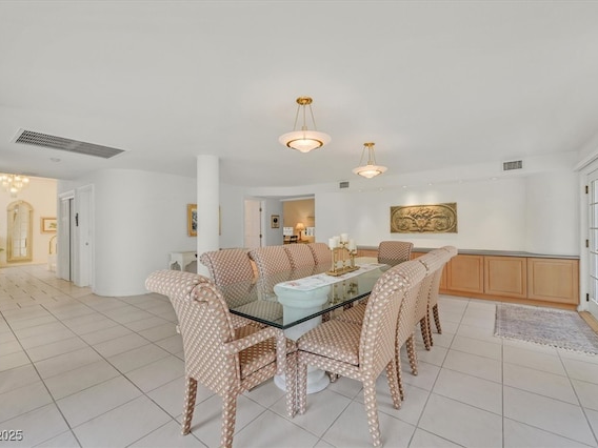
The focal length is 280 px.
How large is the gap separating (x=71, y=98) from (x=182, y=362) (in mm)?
2458

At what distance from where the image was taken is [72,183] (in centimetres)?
609

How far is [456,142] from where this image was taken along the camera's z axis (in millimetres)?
3597

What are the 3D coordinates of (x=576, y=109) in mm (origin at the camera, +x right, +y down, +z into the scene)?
(2610, -1075, 2626)

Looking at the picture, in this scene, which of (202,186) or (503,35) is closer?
(503,35)

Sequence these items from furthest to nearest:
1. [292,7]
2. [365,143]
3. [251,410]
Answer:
[365,143] → [251,410] → [292,7]

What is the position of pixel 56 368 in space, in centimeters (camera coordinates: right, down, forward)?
(-214, 128, 248)

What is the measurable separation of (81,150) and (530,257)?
6656mm

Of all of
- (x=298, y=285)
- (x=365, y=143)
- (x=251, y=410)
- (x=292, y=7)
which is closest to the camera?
(x=292, y=7)

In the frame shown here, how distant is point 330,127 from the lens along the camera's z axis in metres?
3.03

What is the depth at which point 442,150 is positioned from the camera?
13.0 ft

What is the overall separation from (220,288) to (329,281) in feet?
3.34

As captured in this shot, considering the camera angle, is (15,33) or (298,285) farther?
(298,285)

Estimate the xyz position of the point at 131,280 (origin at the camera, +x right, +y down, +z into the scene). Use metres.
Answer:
(-3.04, 1.02, 5.10)

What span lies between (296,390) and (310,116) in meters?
2.31

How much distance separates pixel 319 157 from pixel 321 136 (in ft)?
7.02

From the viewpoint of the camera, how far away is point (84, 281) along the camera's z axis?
18.9 ft

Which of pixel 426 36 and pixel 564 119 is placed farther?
pixel 564 119

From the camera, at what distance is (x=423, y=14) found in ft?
4.72

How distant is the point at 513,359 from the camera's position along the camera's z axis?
102 inches

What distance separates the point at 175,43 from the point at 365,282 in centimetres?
234

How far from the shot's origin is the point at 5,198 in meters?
8.65

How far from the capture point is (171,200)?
5663 mm
